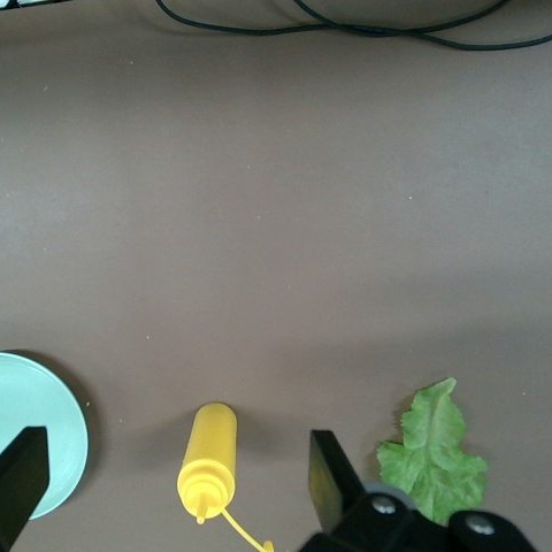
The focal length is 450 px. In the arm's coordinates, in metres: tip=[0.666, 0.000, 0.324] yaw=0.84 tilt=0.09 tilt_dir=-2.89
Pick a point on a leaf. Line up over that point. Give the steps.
Leaf: at (443, 477)
Where the gripper would land: (222, 312)
Error right in the picture ≈ 0.239 m
Error up in the picture ≈ -0.181 m
Picture right, in the arm's axes = (cos(yaw), sin(yaw)) = (cos(0.84), sin(0.84)) = (0.667, 0.745)
Picture up, in the arm's axes = (-sin(yaw), cos(yaw)) = (-0.745, 0.667)
Move = error right × picture right + error up × picture up = 0.239 × (0.667, 0.745) + (-0.181) × (-0.745, 0.667) = (0.294, 0.057) m
Goal = tip + move = (0.666, 0.000) + (0.294, 0.057) = (0.960, 0.057) m
Distance to move = √(0.294² + 0.057²) = 0.299 m
Lined up before the move (within 0.02 m)? 0.299 ≥ 0.02, so no
